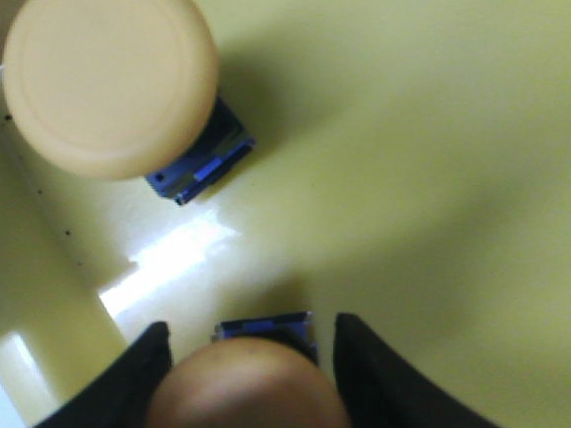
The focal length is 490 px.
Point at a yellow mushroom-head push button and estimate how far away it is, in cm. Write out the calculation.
Pixel: (109, 79)
Opposite edges: (6, 99), (218, 99)
Span in pixels = 218 - 6 = 212 px
True span ≈ 4.1 cm
Depth = focal length · true span / span in pixels = 490 · 4.1 / 212 = 9.5 cm
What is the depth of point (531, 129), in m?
0.16
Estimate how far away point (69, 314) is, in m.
0.16
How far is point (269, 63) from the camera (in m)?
0.17
